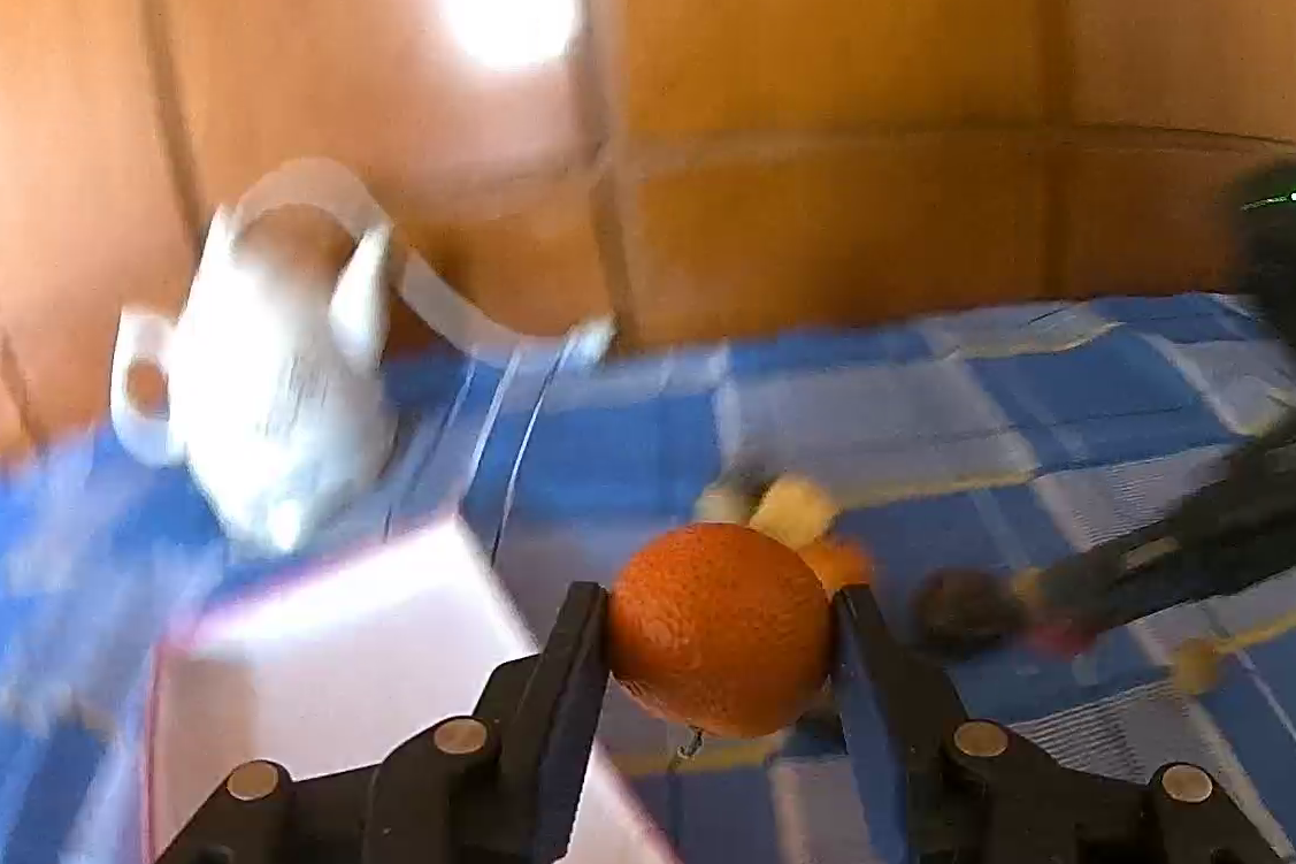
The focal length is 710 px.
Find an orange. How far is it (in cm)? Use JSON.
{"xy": [719, 618], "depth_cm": 10.5}
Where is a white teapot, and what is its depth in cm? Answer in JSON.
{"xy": [277, 420], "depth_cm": 35.9}
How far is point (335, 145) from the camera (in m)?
0.478
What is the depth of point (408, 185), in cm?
50.5
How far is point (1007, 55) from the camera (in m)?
0.492
